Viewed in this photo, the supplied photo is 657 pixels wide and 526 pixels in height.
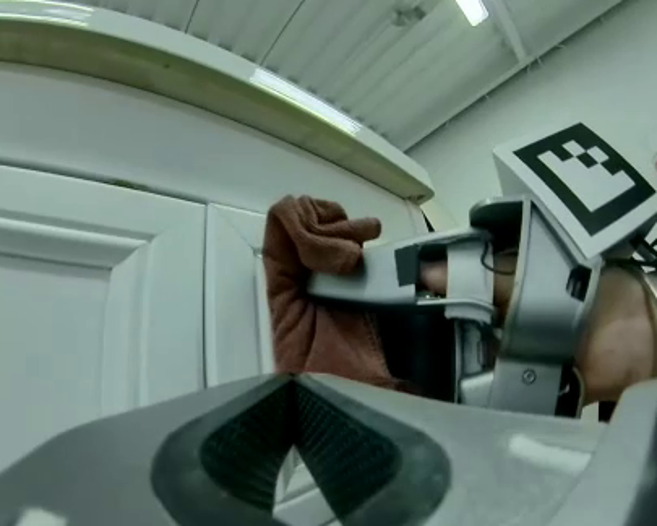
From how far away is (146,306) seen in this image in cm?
10.2

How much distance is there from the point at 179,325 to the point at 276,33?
2380 millimetres

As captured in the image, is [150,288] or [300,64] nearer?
[150,288]

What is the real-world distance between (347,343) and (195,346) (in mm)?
86

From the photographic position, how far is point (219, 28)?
1.341 metres

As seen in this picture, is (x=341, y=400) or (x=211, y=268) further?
(x=211, y=268)

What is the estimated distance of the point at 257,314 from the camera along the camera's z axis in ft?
0.478

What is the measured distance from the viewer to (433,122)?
8.330ft

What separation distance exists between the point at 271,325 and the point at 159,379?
0.232 feet

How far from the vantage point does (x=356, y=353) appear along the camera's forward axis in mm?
139

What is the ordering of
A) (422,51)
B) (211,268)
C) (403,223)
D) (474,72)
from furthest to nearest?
1. (474,72)
2. (422,51)
3. (403,223)
4. (211,268)

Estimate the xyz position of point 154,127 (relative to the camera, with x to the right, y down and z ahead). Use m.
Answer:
(-0.120, -0.097, 0.131)

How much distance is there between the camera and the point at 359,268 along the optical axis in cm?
13.1

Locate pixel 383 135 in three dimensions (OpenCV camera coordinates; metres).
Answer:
(0.712, -1.543, 2.789)

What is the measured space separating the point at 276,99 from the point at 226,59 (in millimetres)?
56

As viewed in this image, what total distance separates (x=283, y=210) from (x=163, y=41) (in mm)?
164

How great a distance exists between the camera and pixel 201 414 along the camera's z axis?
0.066m

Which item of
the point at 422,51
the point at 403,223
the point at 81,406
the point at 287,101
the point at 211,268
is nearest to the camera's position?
the point at 81,406

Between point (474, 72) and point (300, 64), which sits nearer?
point (300, 64)

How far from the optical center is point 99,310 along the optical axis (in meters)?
0.087

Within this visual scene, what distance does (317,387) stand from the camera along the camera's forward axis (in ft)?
0.319

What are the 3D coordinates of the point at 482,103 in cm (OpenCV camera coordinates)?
(178.2, -172.6, 226.0)

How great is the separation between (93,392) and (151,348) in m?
0.036
